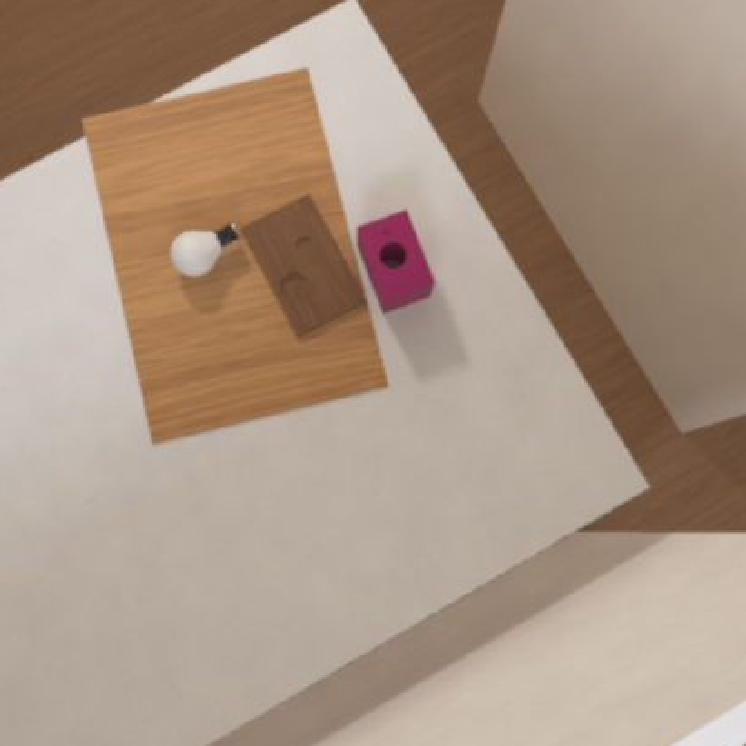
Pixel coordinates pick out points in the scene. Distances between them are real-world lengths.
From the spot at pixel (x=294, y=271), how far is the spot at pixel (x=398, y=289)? Approx. 146 millimeters
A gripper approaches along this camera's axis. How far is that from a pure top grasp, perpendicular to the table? Approx. 9°
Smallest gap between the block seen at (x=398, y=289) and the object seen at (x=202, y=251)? Approx. 141 millimeters
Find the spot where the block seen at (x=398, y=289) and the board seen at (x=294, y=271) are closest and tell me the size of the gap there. Approx. 13 millimeters
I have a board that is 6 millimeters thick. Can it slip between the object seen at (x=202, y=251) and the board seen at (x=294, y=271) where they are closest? Yes
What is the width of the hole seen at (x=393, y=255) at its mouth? Approx. 31 millimeters
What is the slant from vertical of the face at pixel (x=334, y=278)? Approx. 90°
